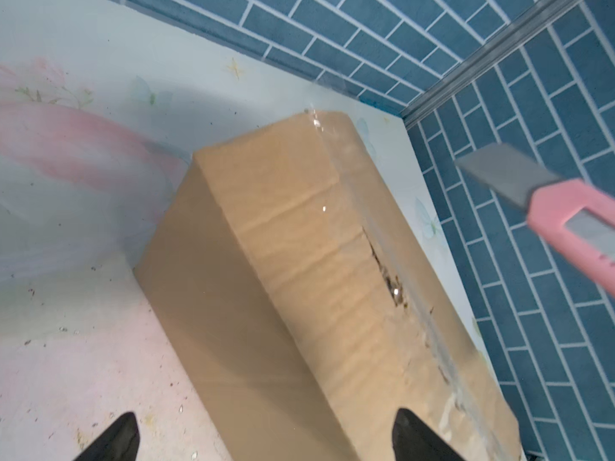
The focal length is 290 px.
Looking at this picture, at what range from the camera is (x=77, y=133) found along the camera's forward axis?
0.808 ft

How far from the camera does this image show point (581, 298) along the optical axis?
57.9 centimetres

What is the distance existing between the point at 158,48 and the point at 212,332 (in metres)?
0.34

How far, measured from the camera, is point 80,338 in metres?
0.19

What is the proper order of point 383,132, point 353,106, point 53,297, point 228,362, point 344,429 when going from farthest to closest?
1. point 383,132
2. point 353,106
3. point 53,297
4. point 228,362
5. point 344,429

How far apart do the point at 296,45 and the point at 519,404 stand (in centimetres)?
77.8

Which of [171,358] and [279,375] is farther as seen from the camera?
[171,358]

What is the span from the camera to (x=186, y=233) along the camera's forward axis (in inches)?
5.73

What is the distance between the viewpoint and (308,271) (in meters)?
0.13

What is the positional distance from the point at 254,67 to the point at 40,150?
0.32 metres

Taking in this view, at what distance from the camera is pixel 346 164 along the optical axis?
0.18 m

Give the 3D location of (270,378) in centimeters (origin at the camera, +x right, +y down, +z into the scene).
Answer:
(-2.0, 7.2, 14.1)

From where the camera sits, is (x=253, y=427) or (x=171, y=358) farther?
(x=171, y=358)

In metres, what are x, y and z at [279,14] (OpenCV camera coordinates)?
(-0.047, -0.300, 0.456)

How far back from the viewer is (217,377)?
0.19 m

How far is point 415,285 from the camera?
185mm

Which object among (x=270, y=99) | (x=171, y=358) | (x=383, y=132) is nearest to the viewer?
(x=171, y=358)

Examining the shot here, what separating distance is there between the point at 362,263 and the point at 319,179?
4.6 cm

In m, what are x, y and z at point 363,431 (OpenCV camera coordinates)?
(0.023, 0.082, 0.123)

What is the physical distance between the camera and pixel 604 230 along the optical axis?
145 mm

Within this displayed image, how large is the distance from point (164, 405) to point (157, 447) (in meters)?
0.03

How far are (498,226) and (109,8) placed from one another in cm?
74.9

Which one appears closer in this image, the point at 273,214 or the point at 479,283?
the point at 273,214
